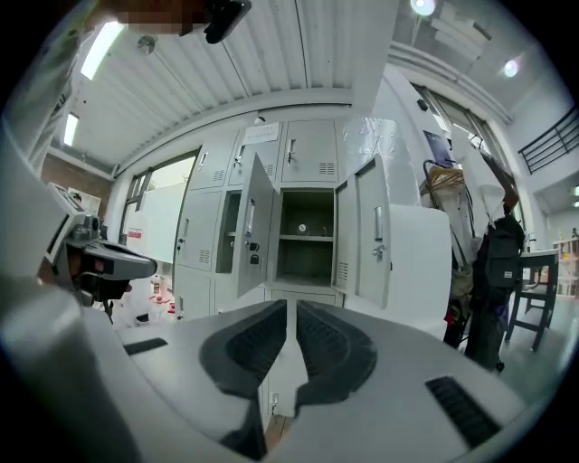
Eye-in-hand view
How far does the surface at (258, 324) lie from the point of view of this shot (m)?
Approx. 0.067 m
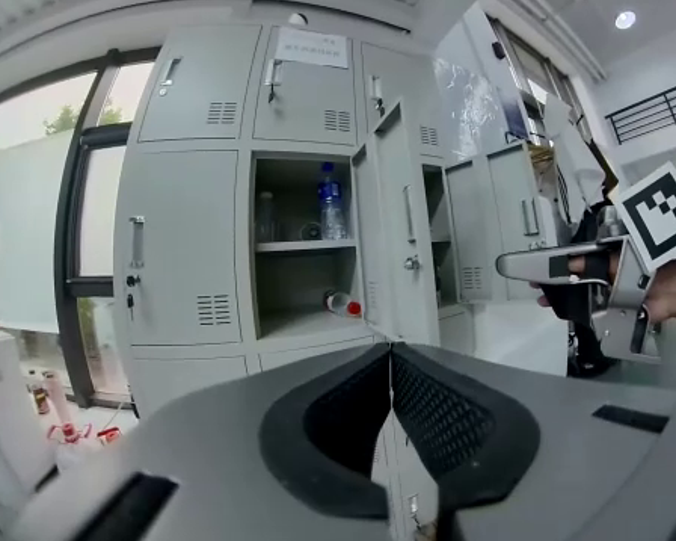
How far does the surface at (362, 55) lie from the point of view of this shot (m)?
Approx. 0.536 m
